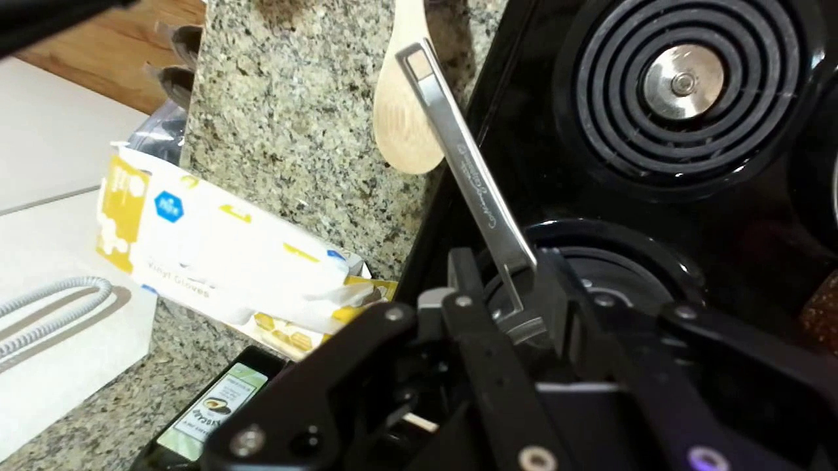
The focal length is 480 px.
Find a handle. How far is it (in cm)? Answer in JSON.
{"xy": [510, 250], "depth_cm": 31.9}
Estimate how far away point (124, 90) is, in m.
1.448
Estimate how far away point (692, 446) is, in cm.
7.1
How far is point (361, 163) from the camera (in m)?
0.491
